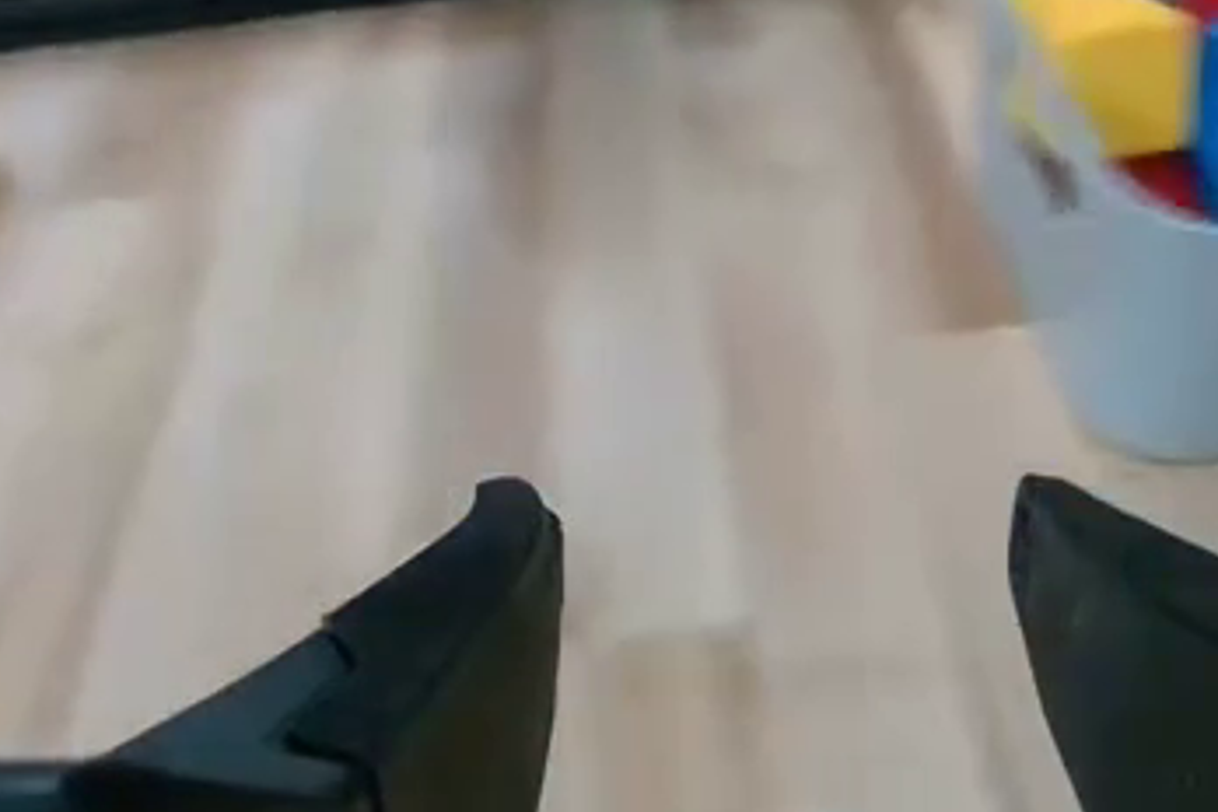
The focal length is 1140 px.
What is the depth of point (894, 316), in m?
0.318
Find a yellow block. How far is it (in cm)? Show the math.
Pixel: (1118, 40)
Edge pixels: (1069, 87), (1181, 15)
Apparent size = sqrt((1181 - 1069)**2 + (87 - 15)**2) = 133 px
True size ~ 2.9 cm
Distance from the camera = focal length * true size / apparent size = 1140 * 2.9 / 133 = 24.9 cm
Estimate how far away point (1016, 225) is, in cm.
31.6
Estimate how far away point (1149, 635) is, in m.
0.080
